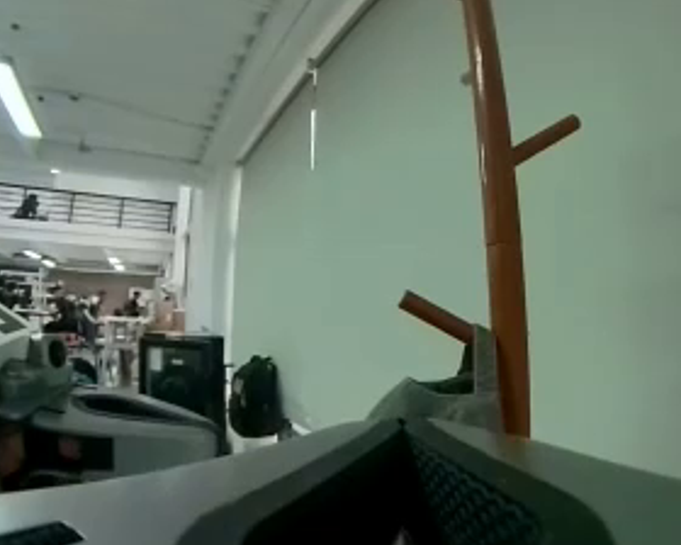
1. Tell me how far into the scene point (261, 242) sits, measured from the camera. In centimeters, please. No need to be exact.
The camera sees point (261, 242) at a depth of 239cm.
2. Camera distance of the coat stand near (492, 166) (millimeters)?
From where the picture was taken, the coat stand near (492, 166) is about 298mm away.
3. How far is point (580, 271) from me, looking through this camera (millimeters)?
Point (580, 271) lies at roughly 658mm from the camera.
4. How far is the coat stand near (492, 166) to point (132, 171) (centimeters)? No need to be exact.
In the real scene, the coat stand near (492, 166) and point (132, 171) are separated by 361cm, point to point.
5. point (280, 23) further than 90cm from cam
yes
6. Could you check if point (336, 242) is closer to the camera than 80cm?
no
